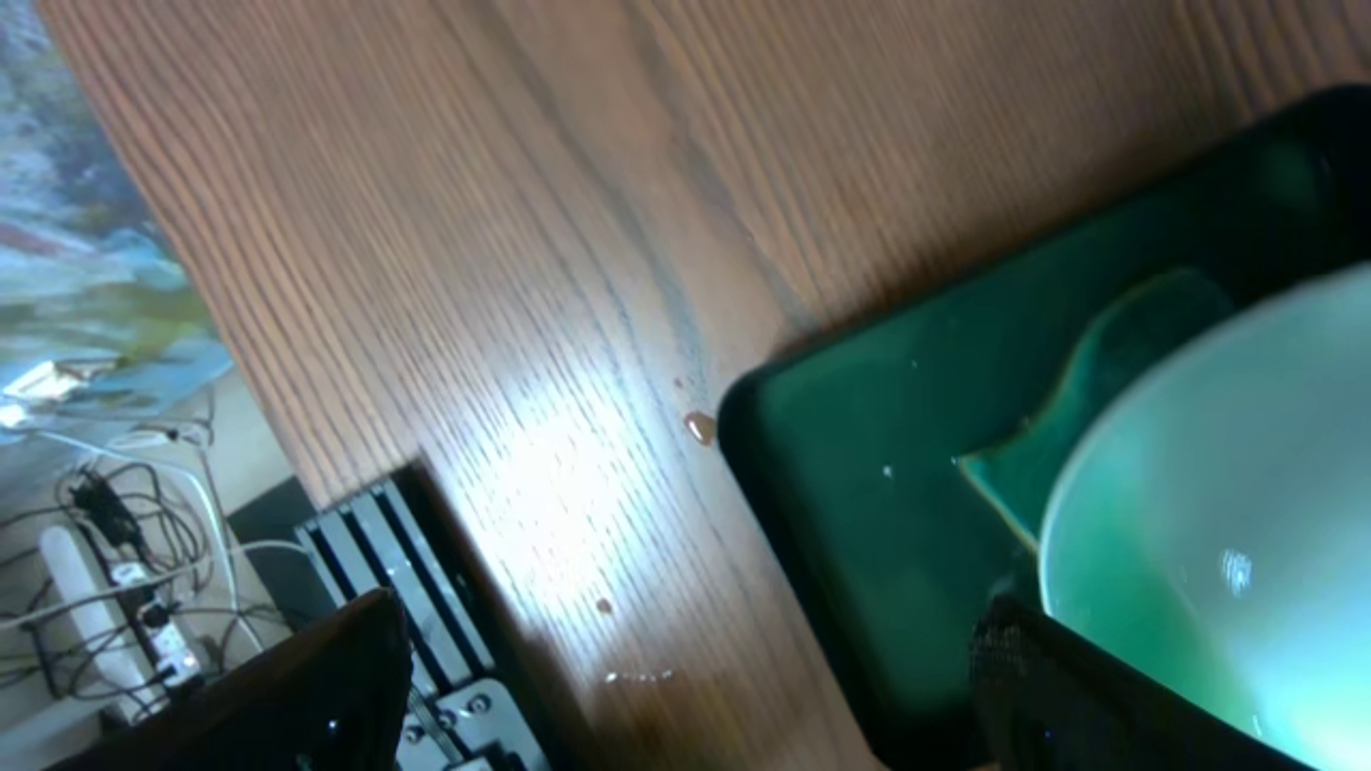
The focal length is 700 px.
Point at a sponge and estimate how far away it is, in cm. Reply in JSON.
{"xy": [1082, 397], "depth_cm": 27.4}
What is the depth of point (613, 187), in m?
0.313
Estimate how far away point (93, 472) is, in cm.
131.1
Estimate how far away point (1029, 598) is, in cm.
30.6
